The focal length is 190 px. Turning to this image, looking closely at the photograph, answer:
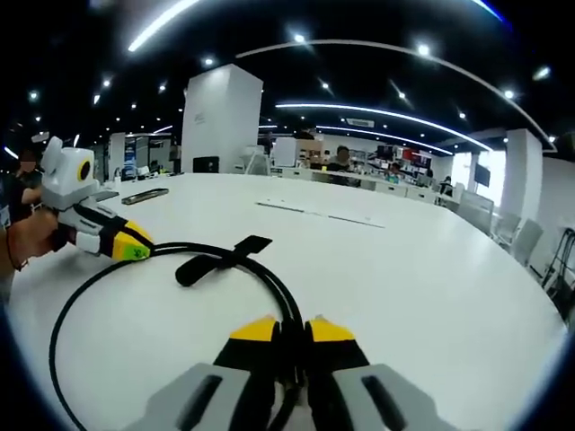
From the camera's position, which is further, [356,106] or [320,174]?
[356,106]

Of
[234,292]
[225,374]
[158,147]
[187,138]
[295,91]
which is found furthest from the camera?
[158,147]

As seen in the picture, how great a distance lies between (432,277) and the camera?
0.183 meters

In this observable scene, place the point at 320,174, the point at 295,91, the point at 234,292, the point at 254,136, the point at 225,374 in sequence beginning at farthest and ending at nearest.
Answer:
the point at 295,91
the point at 254,136
the point at 320,174
the point at 234,292
the point at 225,374

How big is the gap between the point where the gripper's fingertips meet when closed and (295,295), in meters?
0.031

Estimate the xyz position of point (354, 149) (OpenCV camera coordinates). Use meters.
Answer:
(2.094, -2.585, 5.462)

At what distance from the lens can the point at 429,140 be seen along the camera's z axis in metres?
4.570

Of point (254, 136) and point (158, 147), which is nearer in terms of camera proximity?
point (254, 136)

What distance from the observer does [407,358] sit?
8.9 cm

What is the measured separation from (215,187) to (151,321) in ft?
1.989

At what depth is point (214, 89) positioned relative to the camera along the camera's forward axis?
2.246 meters

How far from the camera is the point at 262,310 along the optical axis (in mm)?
138

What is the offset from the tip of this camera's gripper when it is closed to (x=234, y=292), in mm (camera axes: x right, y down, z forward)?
(-59, 0, 27)

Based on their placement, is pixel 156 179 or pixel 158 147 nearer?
pixel 156 179

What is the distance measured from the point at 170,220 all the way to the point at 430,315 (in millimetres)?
410

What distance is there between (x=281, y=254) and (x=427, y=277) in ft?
0.619

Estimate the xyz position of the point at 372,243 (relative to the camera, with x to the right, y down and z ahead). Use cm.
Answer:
(12.8, 2.2, 27.1)

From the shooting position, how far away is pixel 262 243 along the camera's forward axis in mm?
246

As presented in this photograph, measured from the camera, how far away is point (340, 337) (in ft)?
0.267

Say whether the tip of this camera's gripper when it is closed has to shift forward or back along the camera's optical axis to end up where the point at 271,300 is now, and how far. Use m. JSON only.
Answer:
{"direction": "forward", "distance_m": 0.022}

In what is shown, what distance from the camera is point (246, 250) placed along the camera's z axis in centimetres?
22.4

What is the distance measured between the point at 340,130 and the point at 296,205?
604.3 centimetres

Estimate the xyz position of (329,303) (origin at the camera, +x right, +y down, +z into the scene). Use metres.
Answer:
(0.034, 0.063, 0.150)

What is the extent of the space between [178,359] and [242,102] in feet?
11.350

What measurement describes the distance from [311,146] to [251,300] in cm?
296.4

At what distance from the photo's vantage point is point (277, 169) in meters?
2.453

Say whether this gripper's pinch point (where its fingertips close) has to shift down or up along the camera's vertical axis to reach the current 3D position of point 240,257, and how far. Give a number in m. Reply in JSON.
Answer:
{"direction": "up", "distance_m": 0.026}
